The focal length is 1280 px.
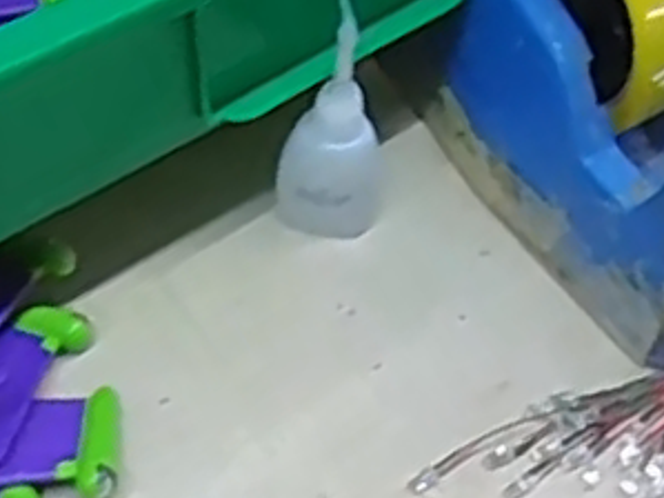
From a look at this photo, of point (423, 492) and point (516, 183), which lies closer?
point (423, 492)

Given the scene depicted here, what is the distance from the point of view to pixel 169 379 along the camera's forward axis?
16.65 inches

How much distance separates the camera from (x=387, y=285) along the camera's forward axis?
1.479 feet

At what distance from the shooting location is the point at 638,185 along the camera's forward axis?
42.1cm

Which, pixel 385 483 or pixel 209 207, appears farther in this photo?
pixel 209 207

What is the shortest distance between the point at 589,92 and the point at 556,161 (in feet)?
0.092

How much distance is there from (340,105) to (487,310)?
89mm

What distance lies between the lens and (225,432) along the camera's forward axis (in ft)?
1.362

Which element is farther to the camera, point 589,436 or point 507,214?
point 507,214

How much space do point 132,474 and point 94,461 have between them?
20 millimetres

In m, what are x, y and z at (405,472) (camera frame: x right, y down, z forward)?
(0.023, 0.070, 0.408)

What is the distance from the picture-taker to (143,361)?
1.396 feet

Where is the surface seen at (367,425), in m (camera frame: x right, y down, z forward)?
(0.011, 0.057, 0.418)

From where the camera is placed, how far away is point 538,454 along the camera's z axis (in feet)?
1.356

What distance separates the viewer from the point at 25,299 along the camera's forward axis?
41.7 centimetres

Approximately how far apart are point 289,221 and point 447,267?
0.193ft

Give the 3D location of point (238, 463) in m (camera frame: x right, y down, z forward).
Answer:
(-0.030, 0.068, 0.409)

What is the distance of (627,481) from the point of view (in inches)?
16.15

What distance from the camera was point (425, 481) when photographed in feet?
1.328

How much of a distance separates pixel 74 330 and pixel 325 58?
121 mm

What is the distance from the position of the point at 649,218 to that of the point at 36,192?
0.194 m
